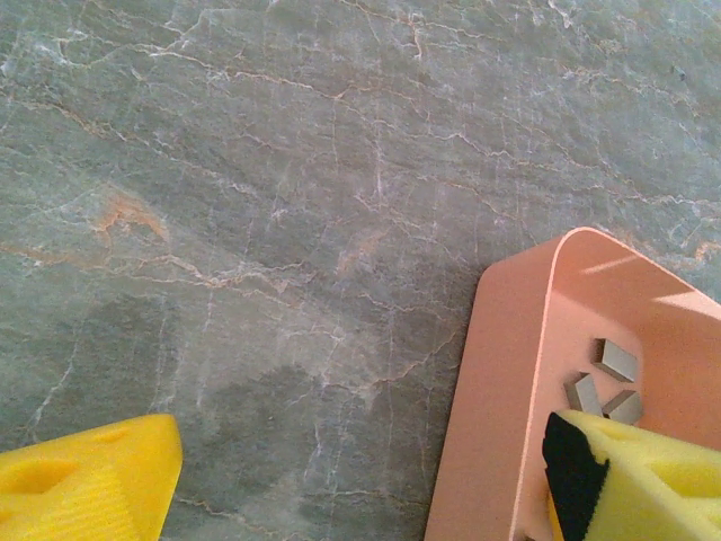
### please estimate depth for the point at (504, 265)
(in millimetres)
Approximately 170 mm

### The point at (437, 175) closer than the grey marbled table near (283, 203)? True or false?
False

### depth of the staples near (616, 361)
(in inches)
Approximately 8.4 in

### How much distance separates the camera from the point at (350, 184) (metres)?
Approximately 0.165 m

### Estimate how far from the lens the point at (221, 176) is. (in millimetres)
Approximately 144 mm

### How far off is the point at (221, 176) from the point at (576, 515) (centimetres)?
Approximately 13.0 cm

